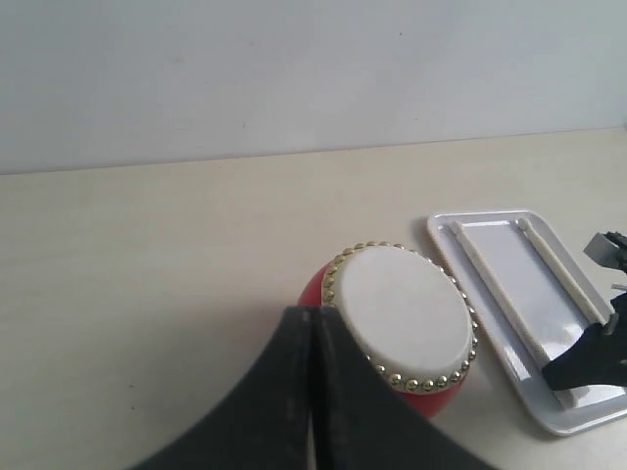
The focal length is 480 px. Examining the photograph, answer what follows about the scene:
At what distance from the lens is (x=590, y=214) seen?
0.713 metres

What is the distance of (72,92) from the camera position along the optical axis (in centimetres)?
42.5

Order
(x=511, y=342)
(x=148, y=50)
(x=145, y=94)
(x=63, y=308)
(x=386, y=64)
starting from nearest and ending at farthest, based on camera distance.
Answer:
(x=63, y=308) → (x=148, y=50) → (x=145, y=94) → (x=511, y=342) → (x=386, y=64)

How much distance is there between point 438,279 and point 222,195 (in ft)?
0.830

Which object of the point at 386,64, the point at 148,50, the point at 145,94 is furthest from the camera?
the point at 386,64

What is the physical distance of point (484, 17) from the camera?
1.834 feet

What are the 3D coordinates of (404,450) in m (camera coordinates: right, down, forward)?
(0.012, 0.031, 0.062)

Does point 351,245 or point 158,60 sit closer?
point 158,60

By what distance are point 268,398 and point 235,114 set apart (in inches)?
18.55

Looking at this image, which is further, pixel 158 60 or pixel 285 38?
pixel 285 38

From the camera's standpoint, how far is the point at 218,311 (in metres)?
0.428

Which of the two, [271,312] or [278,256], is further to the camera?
[278,256]

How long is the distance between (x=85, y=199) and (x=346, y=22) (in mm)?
309

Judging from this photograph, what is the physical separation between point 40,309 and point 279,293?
199 mm

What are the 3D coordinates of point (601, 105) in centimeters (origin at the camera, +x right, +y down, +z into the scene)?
(50.5, -18.8, 85.0)

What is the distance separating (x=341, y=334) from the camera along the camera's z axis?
99mm

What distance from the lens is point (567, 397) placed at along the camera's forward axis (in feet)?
1.560

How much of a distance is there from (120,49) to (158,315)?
8.97 inches

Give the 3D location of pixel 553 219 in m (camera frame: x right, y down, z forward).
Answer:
(0.336, 0.010, 0.678)

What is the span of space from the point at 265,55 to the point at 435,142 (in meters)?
0.341

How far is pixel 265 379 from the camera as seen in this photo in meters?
0.082

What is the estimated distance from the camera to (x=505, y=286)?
0.557 m

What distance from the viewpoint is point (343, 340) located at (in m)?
0.097
